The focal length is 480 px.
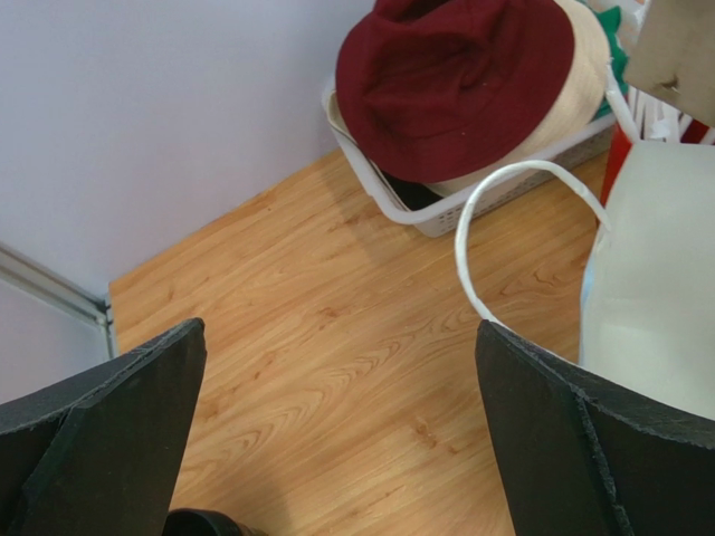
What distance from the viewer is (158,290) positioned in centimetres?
68.6

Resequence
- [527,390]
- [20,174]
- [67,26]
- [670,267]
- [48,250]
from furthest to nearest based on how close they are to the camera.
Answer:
[48,250]
[20,174]
[67,26]
[670,267]
[527,390]

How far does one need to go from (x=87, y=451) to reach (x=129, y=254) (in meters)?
0.688

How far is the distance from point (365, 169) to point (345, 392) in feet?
0.811

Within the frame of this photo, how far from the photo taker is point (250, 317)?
61.5 centimetres

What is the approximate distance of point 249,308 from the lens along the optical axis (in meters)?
0.623

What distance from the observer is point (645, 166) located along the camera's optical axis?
26.9 cm

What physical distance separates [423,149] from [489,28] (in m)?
0.124

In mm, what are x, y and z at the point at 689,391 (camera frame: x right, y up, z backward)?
(297, -110, -435)

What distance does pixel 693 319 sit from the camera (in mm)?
445

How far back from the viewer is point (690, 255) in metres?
0.350

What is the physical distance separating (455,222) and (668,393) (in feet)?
0.871

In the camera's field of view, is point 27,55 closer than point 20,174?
Yes

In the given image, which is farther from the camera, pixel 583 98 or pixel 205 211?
pixel 205 211

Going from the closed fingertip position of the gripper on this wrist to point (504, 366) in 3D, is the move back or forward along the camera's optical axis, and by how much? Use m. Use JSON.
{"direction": "back", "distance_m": 0.026}

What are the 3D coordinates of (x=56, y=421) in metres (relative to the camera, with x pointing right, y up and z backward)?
(-0.046, -0.023, -0.071)

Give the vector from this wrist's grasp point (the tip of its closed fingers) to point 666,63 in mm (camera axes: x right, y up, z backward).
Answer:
(117, 94, -28)

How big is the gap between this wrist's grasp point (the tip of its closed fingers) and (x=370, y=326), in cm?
41.4

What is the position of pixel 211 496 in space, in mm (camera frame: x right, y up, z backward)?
(-160, -250, -517)

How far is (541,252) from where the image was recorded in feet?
1.772

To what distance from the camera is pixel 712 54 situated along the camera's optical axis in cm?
15.2

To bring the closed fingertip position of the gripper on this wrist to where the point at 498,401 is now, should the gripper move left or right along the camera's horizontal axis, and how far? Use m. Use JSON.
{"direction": "right", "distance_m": 0.043}

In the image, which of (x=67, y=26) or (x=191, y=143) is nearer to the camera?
(x=67, y=26)

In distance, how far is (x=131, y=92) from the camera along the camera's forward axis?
531 millimetres

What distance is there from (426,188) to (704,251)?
0.290 meters

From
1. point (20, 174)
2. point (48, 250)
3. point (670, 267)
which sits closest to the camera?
point (670, 267)
